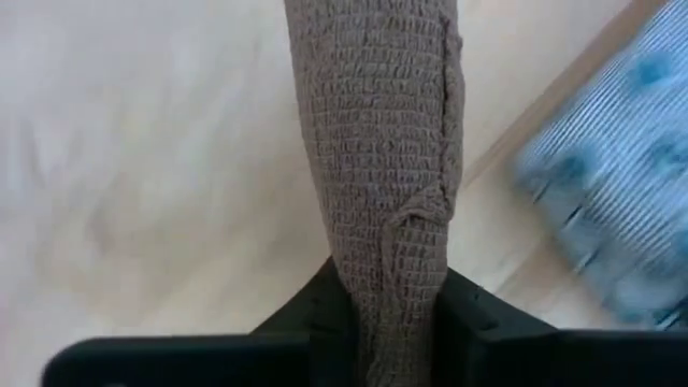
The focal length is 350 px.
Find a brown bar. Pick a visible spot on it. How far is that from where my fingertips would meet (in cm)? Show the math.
Where the fingertips would meet: at (379, 257), depth ≈ 11.0 cm
Brown bar: at (375, 140), depth ≈ 7.5 cm
Ahead = object depth - fingertip depth = 7.5 - 11.0 = -3.5 cm
Right of the fingertips ≈ -0.4 cm
Down from the fingertips ≈ -3.1 cm
Straight-line distance = sqrt(ahead^2 + right^2 + down^2) = sqrt((-3.5)^2 + (-0.4)^2 + (-3.1)^2) = 4.7 cm
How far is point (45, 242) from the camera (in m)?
0.129
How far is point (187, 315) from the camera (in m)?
0.143
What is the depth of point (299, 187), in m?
0.148
